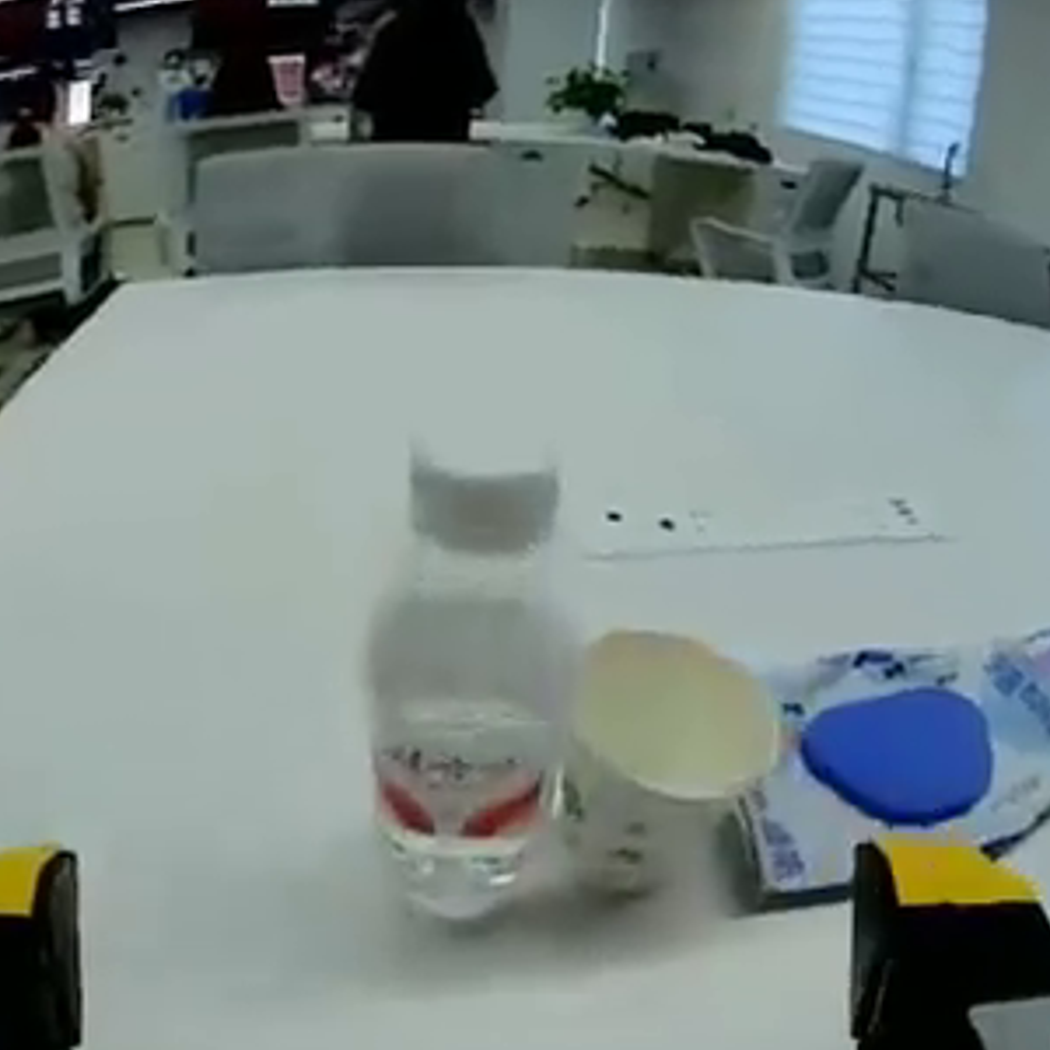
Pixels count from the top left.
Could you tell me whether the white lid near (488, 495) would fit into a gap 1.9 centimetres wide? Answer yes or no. No
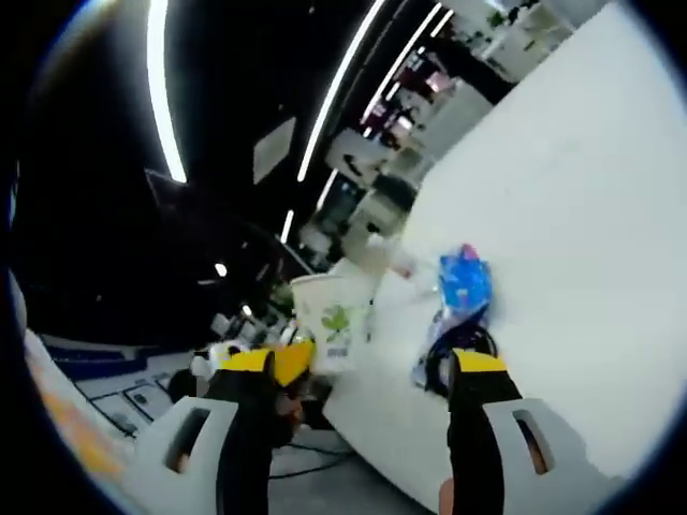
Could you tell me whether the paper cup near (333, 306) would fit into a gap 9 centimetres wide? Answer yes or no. Yes
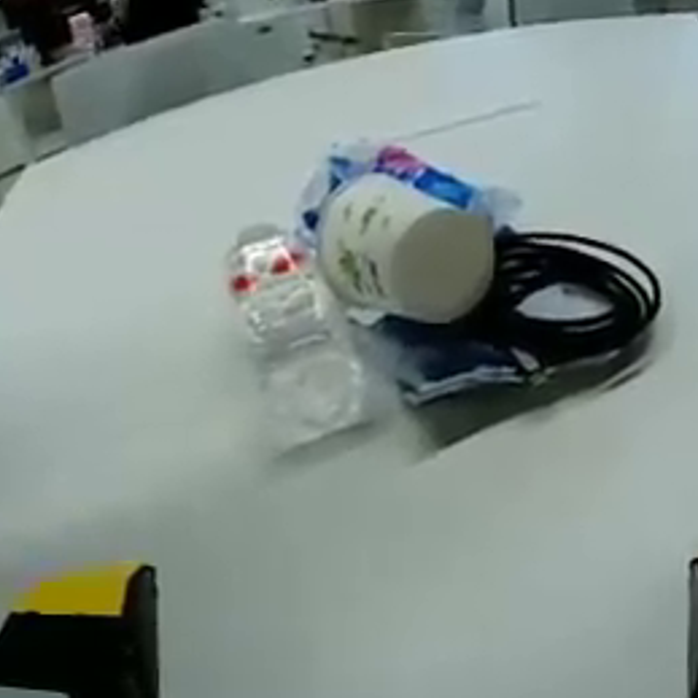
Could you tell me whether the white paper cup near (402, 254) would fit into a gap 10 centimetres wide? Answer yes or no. Yes
